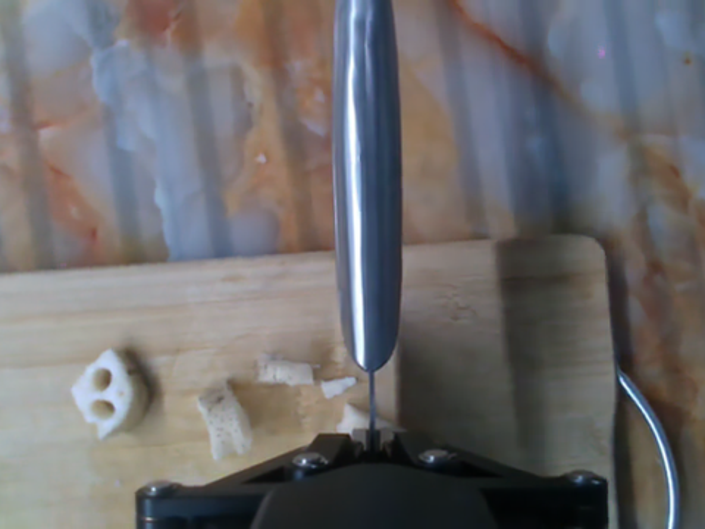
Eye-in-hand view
(1) Please determine how far apart the surface at 638,97 and the surface at 203,72 are.
[A] 8 inches [B] 5 inches
Solution: A
(2) Tell me the distance from the viewpoint to the surface at 541,334.
[A] 24 inches [B] 12 inches
Solution: B
(3) Let me know the depth of the surface at 257,391.
[A] 40 inches [B] 6 inches [C] 21 inches [D] 12 inches
Solution: D
(4) Tell me the distance from the viewpoint to the surface at 8,507.
[A] 4 inches [B] 12 inches [C] 7 inches [D] 20 inches
Solution: B
